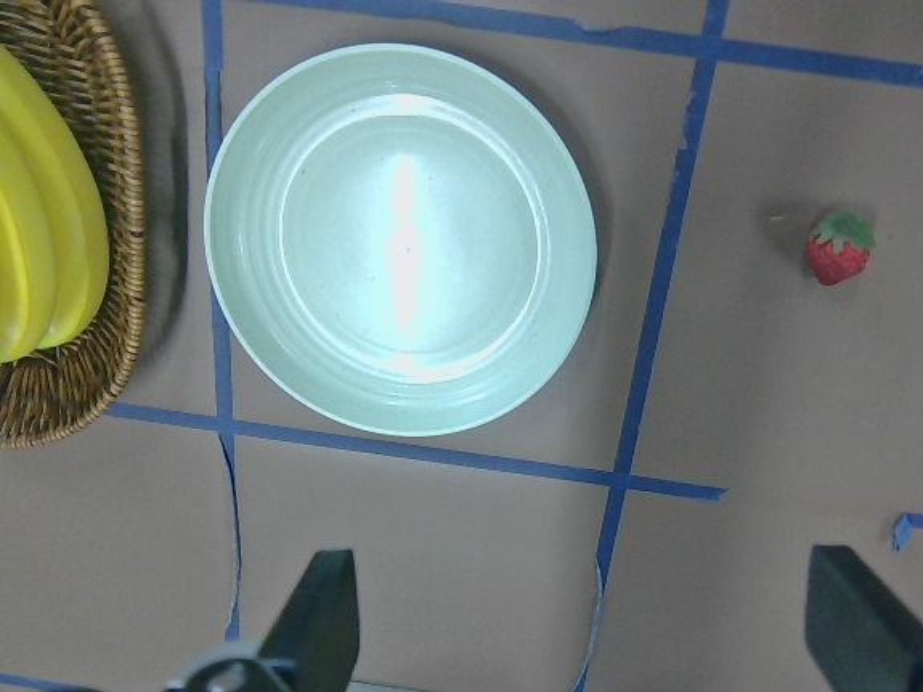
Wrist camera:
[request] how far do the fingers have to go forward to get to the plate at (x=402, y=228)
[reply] About 9.6 inches.
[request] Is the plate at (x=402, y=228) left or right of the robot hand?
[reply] The answer is left.
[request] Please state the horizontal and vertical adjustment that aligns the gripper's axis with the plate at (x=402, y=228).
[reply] The gripper should go 3.2 inches left and 2.7 inches up.
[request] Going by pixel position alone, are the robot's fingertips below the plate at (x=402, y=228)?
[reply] Yes.
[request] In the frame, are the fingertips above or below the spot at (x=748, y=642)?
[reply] In the frame, the fingertips are above the spot at (x=748, y=642).
